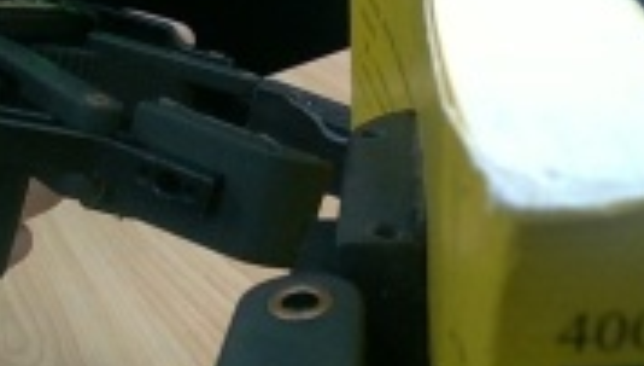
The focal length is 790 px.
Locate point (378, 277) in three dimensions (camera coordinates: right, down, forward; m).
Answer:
(0.006, 0.009, 0.078)

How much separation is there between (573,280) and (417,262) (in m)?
0.032

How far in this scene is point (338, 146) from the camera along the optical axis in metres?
0.203

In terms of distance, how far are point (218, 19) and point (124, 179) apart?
48.36 inches

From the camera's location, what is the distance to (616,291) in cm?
4.6

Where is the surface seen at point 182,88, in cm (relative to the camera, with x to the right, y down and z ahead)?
(-3.7, -2.6, 22.1)

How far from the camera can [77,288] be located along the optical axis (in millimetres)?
411

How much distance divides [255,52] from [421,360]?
4.483ft

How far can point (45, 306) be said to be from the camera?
1.316ft

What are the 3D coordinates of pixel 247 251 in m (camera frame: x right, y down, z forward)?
(-0.014, 0.013, 0.155)

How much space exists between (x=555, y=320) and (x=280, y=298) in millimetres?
33

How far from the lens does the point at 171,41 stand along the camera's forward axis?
237 mm

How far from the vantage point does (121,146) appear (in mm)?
157

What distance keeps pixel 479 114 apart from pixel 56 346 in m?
0.357

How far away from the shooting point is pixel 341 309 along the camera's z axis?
0.236 feet

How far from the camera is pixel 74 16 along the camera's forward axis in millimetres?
213

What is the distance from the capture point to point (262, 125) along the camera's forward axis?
215 millimetres
